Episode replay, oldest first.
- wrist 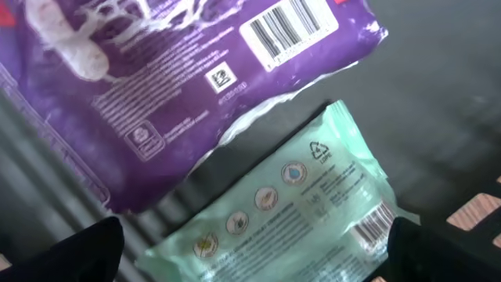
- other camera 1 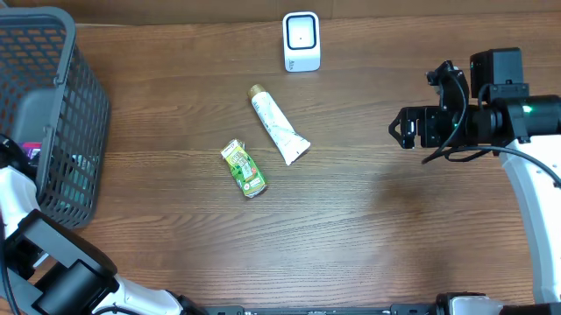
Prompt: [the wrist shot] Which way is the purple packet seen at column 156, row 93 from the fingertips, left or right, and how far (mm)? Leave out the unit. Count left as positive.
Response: 32

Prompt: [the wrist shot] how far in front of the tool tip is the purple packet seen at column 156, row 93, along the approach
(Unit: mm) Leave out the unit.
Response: 14

